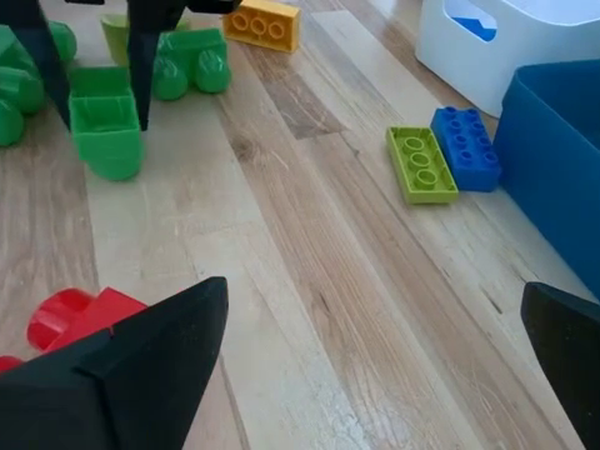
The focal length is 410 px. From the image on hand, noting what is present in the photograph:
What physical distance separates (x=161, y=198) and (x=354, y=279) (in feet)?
0.39

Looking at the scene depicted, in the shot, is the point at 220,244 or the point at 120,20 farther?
the point at 120,20

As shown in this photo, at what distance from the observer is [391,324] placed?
19.8 cm

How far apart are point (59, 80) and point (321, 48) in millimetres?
221

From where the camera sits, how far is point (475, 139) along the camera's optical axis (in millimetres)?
267

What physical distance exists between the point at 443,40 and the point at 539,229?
0.18 meters

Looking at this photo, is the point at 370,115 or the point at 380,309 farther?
the point at 370,115

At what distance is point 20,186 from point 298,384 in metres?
0.19

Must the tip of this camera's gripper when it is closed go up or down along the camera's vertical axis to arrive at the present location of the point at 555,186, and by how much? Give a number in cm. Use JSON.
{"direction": "up", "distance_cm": 4.1}

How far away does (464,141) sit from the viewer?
0.858 feet

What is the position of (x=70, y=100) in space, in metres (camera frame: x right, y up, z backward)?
(-0.123, 0.067, -0.232)

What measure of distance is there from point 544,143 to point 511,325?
0.345ft

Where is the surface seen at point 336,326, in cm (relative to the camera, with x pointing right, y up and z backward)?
(1.8, -4.9, -19.6)

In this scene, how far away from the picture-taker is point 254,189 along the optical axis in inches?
9.90

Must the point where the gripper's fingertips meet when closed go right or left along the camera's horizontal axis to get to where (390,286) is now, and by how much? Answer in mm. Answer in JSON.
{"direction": "right", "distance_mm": 27}

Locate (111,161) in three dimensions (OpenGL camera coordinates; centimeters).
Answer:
(-10.3, 3.5, -23.6)

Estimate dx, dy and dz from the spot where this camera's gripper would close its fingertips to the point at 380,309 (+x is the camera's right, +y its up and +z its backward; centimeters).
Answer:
(2.0, -2.4, -9.5)

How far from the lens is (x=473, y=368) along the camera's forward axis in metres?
0.18

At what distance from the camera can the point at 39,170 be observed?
0.25 m

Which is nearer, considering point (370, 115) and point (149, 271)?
point (149, 271)

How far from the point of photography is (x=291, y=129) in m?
0.29

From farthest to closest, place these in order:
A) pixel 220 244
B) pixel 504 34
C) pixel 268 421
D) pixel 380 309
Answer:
pixel 504 34 > pixel 220 244 > pixel 380 309 > pixel 268 421

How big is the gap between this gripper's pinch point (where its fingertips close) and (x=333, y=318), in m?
0.10

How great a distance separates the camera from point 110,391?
0.06m

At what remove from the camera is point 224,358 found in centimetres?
18.4

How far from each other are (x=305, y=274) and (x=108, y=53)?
0.26 metres

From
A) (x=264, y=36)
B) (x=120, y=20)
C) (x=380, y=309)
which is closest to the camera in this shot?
(x=380, y=309)
